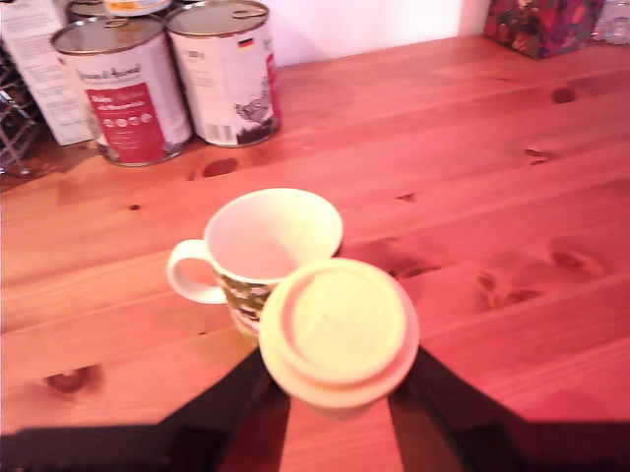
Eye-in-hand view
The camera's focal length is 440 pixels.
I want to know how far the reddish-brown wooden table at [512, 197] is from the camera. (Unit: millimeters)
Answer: The camera is 399 millimeters from the reddish-brown wooden table at [512, 197].
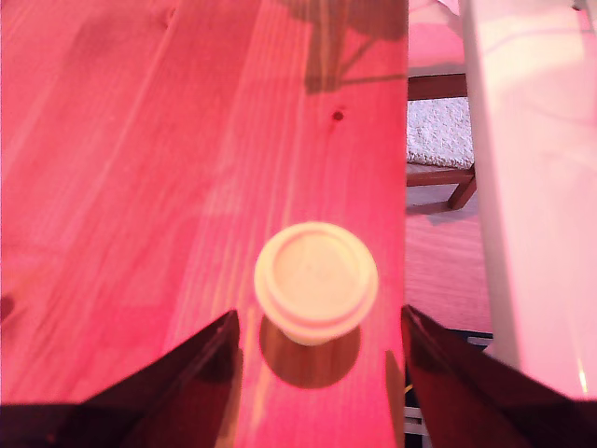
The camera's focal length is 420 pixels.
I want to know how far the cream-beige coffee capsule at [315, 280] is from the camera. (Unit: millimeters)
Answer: The camera is 121 millimeters from the cream-beige coffee capsule at [315, 280].
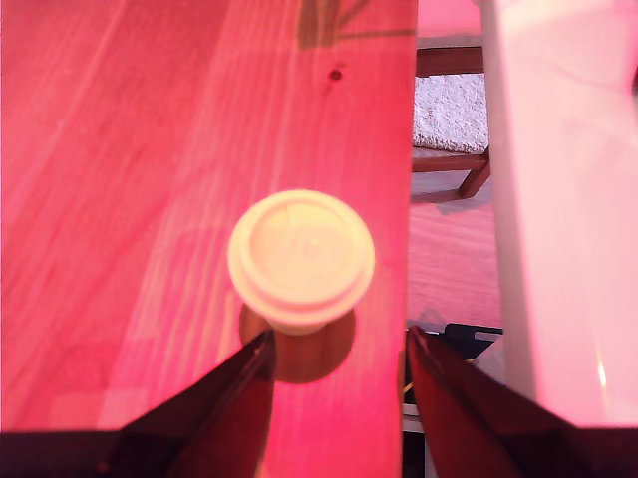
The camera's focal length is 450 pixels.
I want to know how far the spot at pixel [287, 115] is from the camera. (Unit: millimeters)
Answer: The camera is 179 millimeters from the spot at pixel [287, 115].
